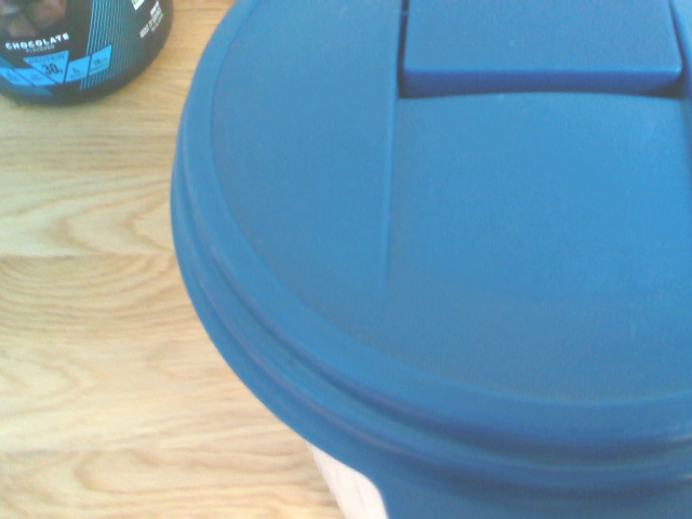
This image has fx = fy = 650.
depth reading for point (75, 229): 36.0 cm
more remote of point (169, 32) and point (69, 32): point (169, 32)
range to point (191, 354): 32.4 cm
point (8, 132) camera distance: 39.4 cm
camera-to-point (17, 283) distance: 34.6 cm
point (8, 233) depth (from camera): 36.1 cm
